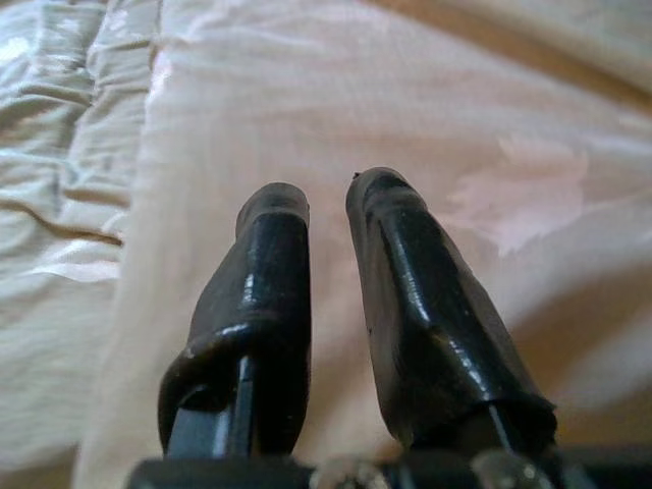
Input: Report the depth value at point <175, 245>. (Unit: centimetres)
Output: 19.3 centimetres
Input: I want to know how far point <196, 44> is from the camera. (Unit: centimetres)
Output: 28.5 centimetres
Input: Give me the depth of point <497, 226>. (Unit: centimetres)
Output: 16.6 centimetres
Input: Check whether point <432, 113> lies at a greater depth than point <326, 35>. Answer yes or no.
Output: No
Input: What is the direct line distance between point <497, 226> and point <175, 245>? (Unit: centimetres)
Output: 14.3 centimetres
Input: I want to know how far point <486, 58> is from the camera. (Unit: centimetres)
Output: 22.2 centimetres
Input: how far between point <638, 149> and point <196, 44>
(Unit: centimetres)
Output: 26.9 centimetres
